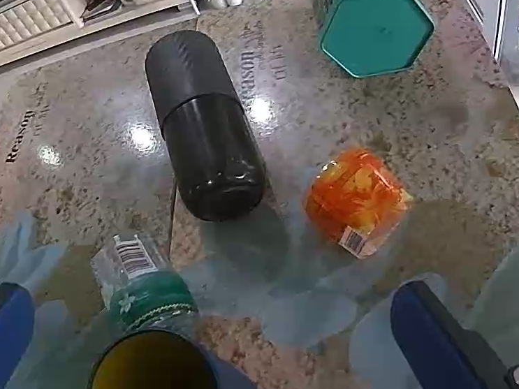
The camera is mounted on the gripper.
**Question:** Can you estimate how far the black flask at (209, 140) is from the orange jar at (356, 203)? (in centimetres) A rough figure will do.
**Answer:** It's about 12 cm.

**Question:** Hey, how wide's the black flask at (209, 140)? (in centimetres) A rough figure will do.
**Answer:** The black flask at (209, 140): about 7 cm.

